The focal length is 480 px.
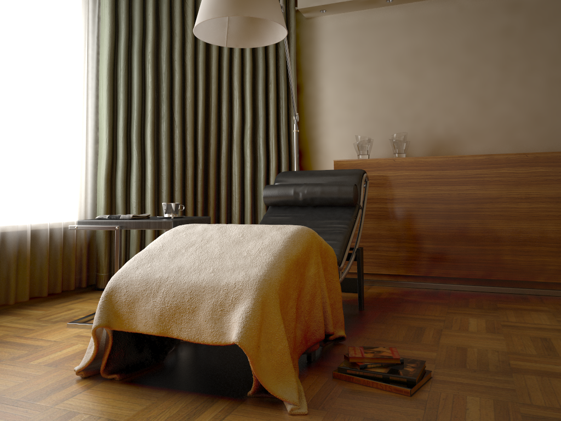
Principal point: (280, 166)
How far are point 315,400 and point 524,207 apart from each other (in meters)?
2.21

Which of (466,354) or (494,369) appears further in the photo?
(466,354)

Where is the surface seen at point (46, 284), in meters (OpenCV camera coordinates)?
(-1.42, 0.71, 2.93)

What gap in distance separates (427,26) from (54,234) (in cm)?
309

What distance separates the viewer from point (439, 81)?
3.74 metres

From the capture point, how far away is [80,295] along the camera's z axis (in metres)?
3.14

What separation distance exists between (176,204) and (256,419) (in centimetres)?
140

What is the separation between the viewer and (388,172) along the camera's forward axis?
341 cm

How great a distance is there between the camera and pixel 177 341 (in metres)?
2.08

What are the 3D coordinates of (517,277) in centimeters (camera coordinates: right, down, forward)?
(151, 70, 308)

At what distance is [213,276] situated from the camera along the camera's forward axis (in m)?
1.57

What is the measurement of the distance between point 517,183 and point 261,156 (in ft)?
5.97

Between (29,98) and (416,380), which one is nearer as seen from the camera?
(416,380)

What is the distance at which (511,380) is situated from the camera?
1.63 meters

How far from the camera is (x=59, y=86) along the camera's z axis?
10.2ft

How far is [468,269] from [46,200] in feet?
8.91

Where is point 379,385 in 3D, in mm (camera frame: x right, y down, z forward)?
(322, 708, 1568)

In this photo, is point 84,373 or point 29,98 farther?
point 29,98

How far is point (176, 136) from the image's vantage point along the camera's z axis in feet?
11.6

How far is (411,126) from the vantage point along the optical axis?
12.5 ft

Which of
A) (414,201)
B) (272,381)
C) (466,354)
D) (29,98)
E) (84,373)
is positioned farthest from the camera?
(414,201)

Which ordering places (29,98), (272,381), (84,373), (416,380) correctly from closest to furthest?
(272,381), (416,380), (84,373), (29,98)

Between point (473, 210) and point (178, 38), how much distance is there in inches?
94.5
